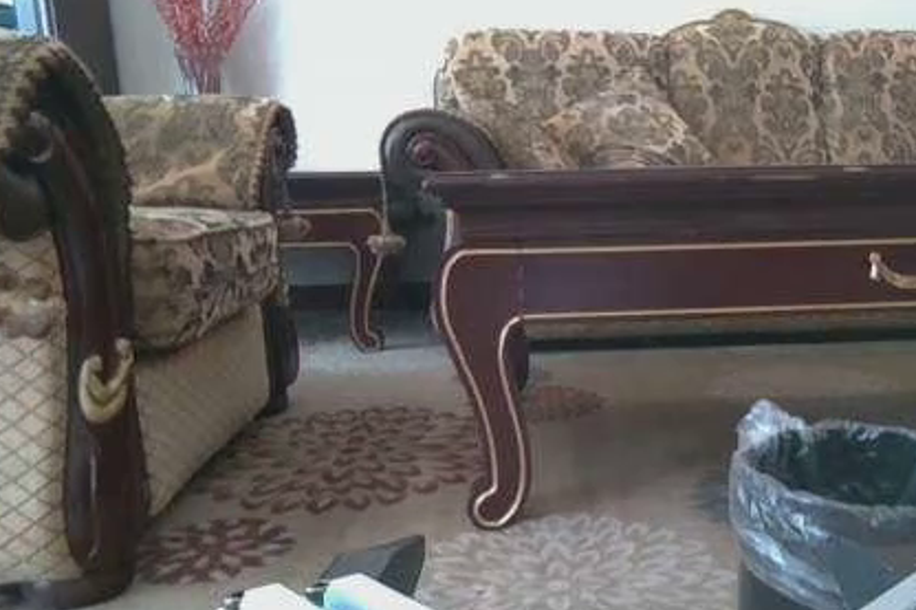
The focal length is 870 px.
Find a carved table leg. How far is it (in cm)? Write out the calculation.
Position in the image: (478, 285)
Endpoints: (473, 255), (499, 527)
Span in pixels = sqrt((499 - 473)^2 + (527 - 255)^2) = 273 px
Physical span ≈ 40.0 cm
Depth = focal length * physical span / span in pixels = 870 * 40.0 / 273 = 127.5 cm
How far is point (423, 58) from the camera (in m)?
3.101
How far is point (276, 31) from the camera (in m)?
3.041
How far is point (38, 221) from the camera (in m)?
0.927
